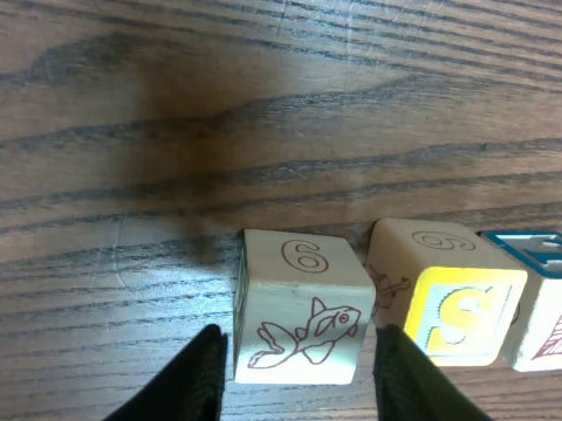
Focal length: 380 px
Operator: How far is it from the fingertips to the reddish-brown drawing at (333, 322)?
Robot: 1.5 cm.
